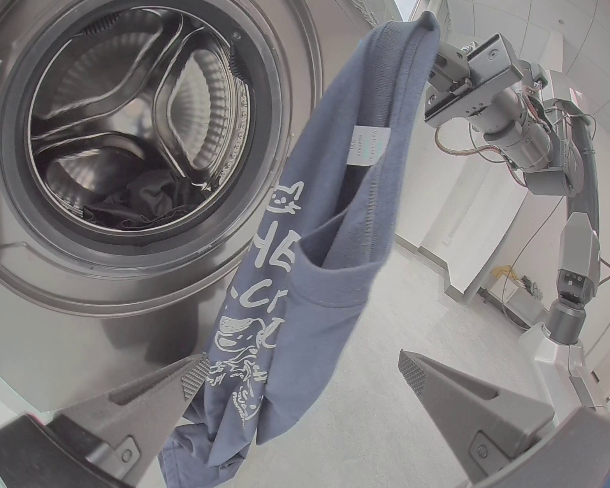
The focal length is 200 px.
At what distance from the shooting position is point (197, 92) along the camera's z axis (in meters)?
0.363

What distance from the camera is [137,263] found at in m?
0.203

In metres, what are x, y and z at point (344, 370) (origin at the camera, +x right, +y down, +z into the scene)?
(0.123, 0.383, 0.542)

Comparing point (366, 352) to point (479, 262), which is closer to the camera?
point (366, 352)

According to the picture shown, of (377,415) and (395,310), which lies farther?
(395,310)

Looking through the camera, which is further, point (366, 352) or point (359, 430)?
point (366, 352)

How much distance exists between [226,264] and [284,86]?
27.8 centimetres

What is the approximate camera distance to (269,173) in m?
0.287

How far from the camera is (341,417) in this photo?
1.318 feet

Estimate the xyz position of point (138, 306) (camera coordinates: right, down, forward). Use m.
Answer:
(-0.232, 0.085, 0.221)

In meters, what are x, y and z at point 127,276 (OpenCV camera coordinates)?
(-0.220, 0.038, 0.196)

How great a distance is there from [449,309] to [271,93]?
5.289 feet

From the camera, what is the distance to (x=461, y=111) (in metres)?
0.132

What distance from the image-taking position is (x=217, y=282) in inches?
12.69

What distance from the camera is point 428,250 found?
221.6 cm

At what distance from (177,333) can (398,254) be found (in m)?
1.951

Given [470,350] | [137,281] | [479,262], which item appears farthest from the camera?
[479,262]

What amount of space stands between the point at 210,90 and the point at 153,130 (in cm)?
16.4

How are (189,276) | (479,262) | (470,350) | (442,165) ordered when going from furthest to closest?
(442,165)
(479,262)
(470,350)
(189,276)

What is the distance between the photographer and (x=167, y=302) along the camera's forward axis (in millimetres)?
258

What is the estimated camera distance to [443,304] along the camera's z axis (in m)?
1.265

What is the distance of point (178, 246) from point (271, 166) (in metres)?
0.174
